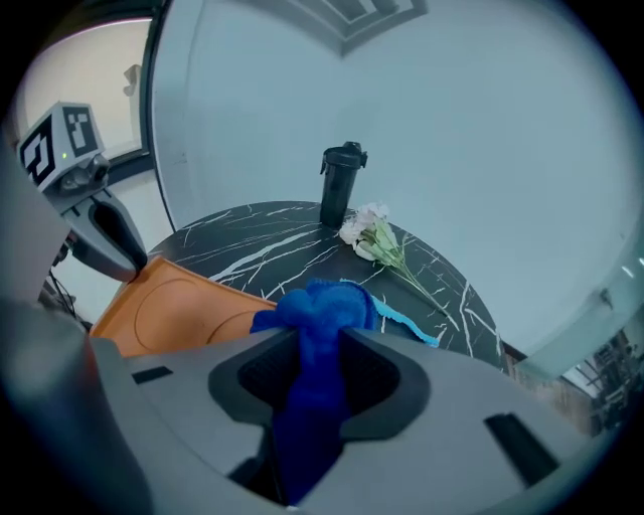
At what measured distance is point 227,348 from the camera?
6.2 centimetres

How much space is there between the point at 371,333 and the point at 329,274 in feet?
0.609

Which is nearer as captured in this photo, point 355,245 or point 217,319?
point 217,319

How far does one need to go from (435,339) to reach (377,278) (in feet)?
0.483

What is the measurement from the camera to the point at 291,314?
105mm

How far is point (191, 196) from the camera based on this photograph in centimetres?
50.4

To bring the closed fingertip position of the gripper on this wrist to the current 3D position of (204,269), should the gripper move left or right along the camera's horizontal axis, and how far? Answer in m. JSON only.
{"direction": "left", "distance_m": 0.207}

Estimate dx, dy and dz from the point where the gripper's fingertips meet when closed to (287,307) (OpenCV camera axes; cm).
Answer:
(-1.9, -1.4, 0.1)

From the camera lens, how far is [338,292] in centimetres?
11.2

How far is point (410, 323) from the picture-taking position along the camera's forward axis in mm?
206

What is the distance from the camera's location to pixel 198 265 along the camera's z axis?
24.1 cm

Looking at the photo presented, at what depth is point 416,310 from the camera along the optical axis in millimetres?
235

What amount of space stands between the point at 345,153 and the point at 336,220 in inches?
6.78

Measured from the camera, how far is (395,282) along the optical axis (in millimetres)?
284

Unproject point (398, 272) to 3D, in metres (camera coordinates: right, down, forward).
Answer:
(0.167, 0.037, 0.309)

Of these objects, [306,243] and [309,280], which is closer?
[309,280]

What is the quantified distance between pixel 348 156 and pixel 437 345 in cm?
39.9

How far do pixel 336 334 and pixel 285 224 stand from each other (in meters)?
0.339

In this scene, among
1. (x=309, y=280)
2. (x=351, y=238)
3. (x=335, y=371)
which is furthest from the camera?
(x=351, y=238)

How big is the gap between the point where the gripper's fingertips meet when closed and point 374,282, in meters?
0.201

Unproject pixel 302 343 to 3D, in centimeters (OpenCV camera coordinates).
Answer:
(-1.4, 6.4, 10.0)

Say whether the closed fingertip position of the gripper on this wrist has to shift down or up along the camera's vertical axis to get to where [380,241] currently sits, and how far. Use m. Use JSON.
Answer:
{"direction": "up", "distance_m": 0.079}

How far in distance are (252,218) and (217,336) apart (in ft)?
1.159

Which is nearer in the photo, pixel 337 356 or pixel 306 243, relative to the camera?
pixel 337 356

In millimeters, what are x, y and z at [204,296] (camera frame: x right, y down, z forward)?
(-118, 42, 128)

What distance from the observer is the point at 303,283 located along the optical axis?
0.251 meters

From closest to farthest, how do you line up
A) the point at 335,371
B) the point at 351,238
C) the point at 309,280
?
1. the point at 335,371
2. the point at 309,280
3. the point at 351,238
